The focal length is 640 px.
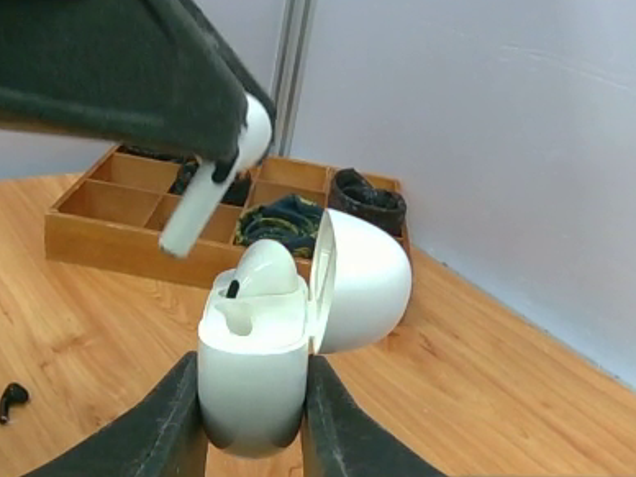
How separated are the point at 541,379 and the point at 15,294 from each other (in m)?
0.470

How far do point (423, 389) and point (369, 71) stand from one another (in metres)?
0.453

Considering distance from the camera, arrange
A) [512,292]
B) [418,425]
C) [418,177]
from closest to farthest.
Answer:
[418,425] < [512,292] < [418,177]

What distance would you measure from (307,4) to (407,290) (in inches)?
33.02

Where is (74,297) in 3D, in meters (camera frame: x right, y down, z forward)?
(-0.214, 0.052, 0.546)

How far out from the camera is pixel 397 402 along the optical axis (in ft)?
1.660

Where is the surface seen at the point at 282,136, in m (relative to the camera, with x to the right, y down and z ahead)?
(-0.054, -0.151, 0.972)

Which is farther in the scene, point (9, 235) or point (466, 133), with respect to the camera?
point (466, 133)

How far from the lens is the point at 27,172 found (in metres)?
0.762

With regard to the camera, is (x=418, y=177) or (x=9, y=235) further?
(x=418, y=177)

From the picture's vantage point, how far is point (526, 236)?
27.19 inches

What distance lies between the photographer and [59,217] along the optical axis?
57.2 centimetres

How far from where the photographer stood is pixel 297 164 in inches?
31.94

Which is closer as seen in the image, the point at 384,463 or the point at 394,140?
the point at 384,463

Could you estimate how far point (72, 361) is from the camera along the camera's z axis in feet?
1.554

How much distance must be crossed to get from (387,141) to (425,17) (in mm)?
153

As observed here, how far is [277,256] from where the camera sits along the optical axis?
12.7 cm

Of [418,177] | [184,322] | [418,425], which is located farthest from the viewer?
[418,177]

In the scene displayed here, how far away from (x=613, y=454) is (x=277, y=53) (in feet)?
2.207

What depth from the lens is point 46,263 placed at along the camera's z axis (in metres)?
0.586

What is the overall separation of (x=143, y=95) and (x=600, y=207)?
59.5 centimetres

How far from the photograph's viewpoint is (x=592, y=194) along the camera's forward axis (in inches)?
24.76

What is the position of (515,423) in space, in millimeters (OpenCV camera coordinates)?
(159, 149, 512)
